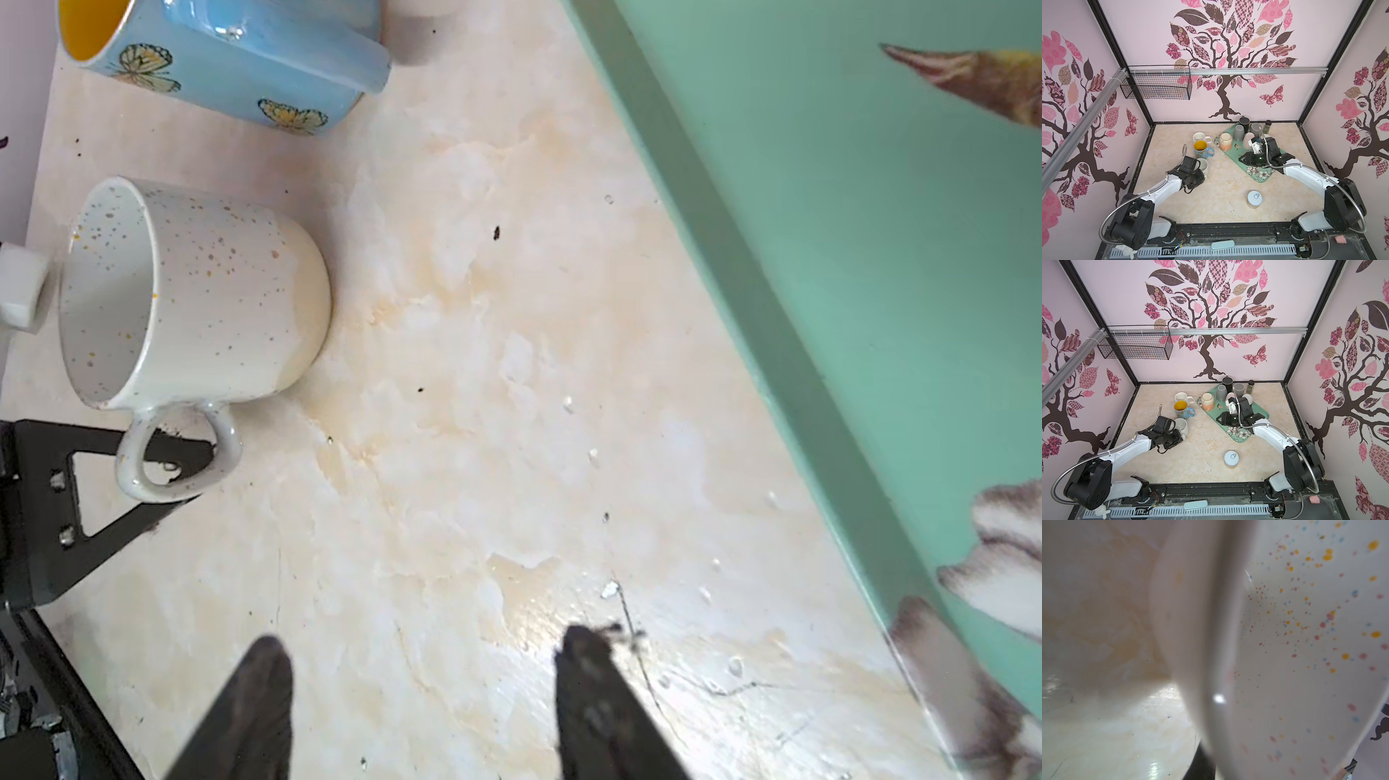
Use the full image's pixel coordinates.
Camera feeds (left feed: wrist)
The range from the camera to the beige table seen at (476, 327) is 27.2 cm.
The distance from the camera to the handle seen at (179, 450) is 29.5 cm.
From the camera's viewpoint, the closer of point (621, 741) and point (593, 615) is point (621, 741).
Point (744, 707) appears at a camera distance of 22.5 cm.
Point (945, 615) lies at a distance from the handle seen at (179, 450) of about 27.1 cm.
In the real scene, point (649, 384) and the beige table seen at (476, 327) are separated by 7.3 cm, point to point.
